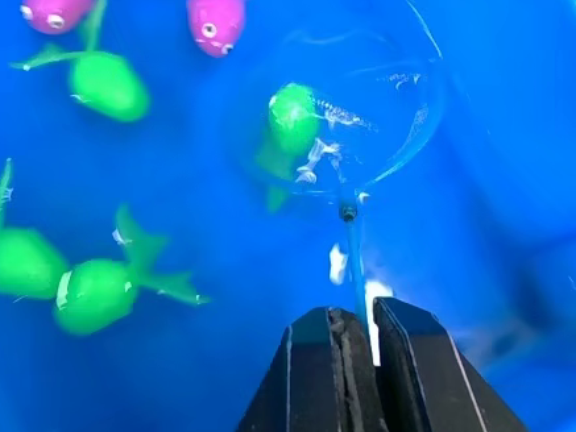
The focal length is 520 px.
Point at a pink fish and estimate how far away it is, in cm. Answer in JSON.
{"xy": [215, 5], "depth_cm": 16.6}
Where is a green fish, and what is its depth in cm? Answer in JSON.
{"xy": [107, 84], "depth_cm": 16.0}
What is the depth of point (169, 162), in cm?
16.8
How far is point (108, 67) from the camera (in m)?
0.161
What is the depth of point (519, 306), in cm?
17.7
